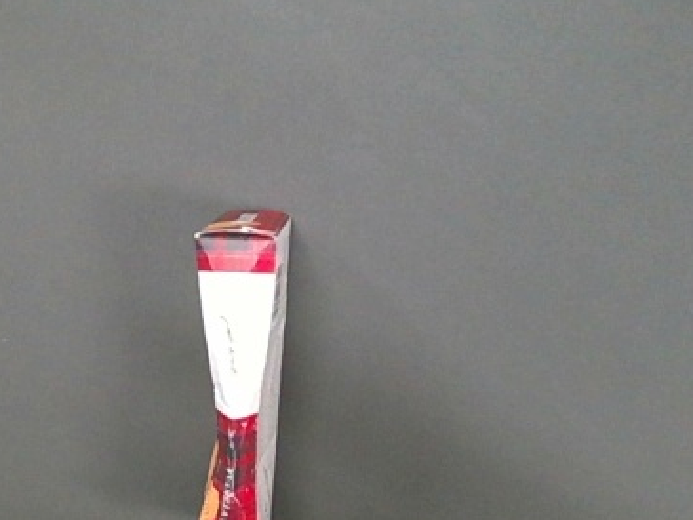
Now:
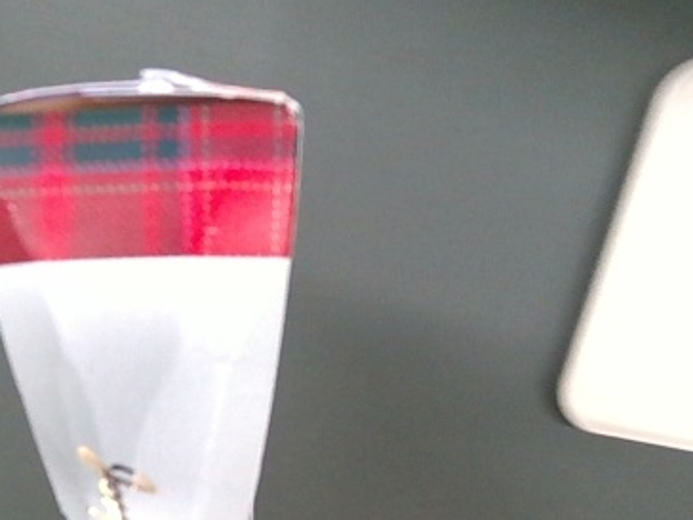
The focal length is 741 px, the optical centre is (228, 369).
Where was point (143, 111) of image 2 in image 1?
moved
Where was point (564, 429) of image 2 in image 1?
out of view
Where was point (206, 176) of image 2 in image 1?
moved
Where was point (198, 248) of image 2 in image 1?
moved
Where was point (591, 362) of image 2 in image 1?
out of view
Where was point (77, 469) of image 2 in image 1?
moved
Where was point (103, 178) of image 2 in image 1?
moved
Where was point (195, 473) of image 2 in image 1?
moved
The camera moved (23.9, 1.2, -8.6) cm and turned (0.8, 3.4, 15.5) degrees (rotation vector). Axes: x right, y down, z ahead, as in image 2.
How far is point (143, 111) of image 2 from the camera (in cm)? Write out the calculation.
Same point in image 1: it moved, so can't triangulate
Depth ≈ 10.0 cm
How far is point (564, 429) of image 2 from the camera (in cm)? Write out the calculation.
Same point in image 1: out of view, so can't triangulate
Depth ≈ 56.3 cm
